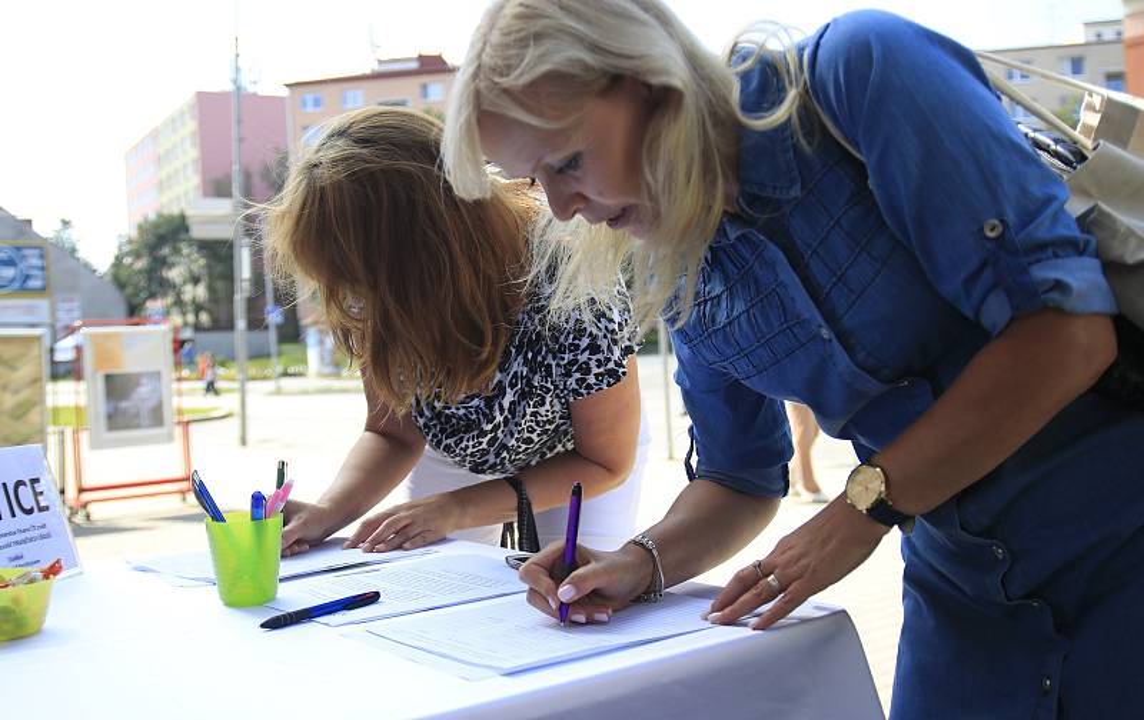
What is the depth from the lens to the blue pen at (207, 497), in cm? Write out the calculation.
Edge pixels: (192, 471), (223, 522)
Actual span parallel to the image plane ~ 7.7 cm
Span in the image = sqrt((223 - 192)**2 + (522 - 471)**2) = 60 px
Focal length ~ 1070 px
Distance = focal length * actual span / span in the image = 1070 * 7.7 / 60 = 137.3 cm
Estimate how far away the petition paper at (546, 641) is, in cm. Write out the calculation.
Edge pixels: (411, 648), (705, 599)
Actual span parallel to the image plane ~ 32.0 cm
Span in the image = sqrt((705 - 411)**2 + (648 - 599)**2) = 298 px
Distance = focal length * actual span / span in the image = 1070 * 32.0 / 298 = 114.9 cm
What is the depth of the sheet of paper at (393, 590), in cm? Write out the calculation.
Edge pixels: (280, 610), (509, 567)
Actual span parallel to the image plane ~ 31.0 cm
Span in the image = sqrt((509 - 280)**2 + (610 - 567)**2) = 233 px
Distance = focal length * actual span / span in the image = 1070 * 31.0 / 233 = 142.4 cm
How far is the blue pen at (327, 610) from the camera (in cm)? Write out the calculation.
Edge pixels: (259, 626), (380, 595)
Actual span parallel to the image plane ~ 14.8 cm
Span in the image = sqrt((380 - 259)**2 + (626 - 595)**2) = 125 px
Distance = focal length * actual span / span in the image = 1070 * 14.8 / 125 = 126.7 cm
